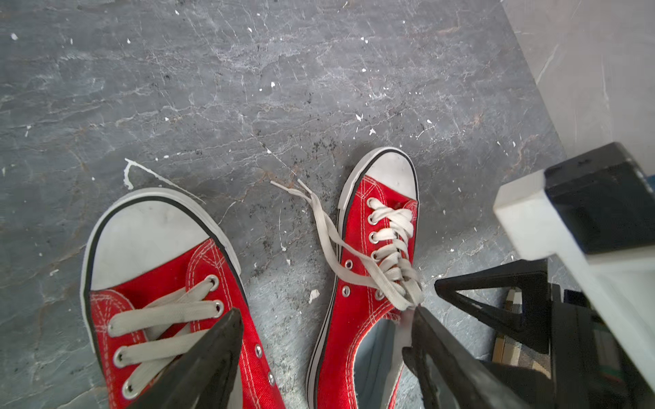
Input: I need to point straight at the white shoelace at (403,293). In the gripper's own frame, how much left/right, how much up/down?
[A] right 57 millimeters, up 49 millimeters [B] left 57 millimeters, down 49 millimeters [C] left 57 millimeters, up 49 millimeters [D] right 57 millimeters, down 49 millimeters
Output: [D] right 57 millimeters, down 49 millimeters
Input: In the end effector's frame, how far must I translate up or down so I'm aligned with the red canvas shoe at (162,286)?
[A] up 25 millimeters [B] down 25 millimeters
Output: [B] down 25 millimeters
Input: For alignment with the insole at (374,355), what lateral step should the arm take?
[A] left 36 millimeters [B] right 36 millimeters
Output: [B] right 36 millimeters
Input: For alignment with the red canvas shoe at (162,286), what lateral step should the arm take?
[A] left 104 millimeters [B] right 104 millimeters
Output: [A] left 104 millimeters
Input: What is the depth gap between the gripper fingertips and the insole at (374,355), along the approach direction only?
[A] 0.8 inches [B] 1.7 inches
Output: [B] 1.7 inches
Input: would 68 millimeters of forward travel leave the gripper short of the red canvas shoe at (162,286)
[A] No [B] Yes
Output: [A] No
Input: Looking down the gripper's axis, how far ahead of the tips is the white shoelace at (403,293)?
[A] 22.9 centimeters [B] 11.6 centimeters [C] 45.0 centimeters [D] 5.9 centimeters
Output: [D] 5.9 centimeters
